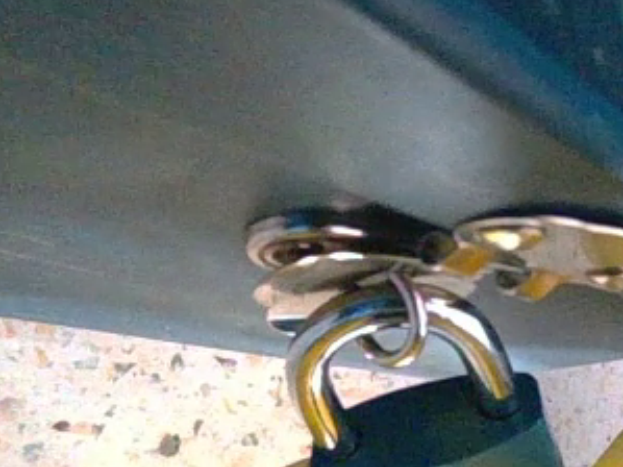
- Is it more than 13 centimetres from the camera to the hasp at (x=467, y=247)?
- No.
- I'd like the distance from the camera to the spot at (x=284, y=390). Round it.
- Roughly 14 centimetres.
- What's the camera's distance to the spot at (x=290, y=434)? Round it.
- Roughly 14 centimetres.
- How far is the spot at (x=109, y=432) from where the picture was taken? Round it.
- Roughly 12 centimetres.
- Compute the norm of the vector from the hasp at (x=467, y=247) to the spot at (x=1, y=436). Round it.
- Roughly 7 centimetres.
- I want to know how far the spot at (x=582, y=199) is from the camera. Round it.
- Roughly 6 centimetres.
